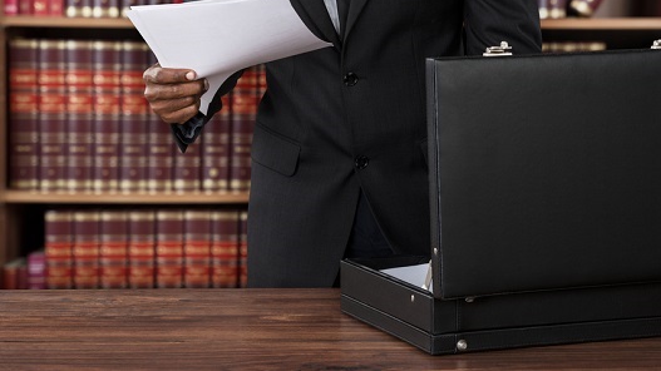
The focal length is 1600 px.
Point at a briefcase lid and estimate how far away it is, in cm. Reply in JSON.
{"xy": [580, 168], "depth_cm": 191.2}
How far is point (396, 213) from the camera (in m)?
2.50
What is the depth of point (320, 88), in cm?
251.8
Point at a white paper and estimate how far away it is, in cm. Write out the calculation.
Position in the image: (225, 35)
Edges: (142, 35), (330, 43)
Apparent size = √((330 - 142)² + (43 - 35)²) = 188 px
Actual size ≈ 25.5 cm
Depth = focal length · actual size / apparent size = 1600 · 25.5 / 188 = 217.0 cm
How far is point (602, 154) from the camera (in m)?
1.92
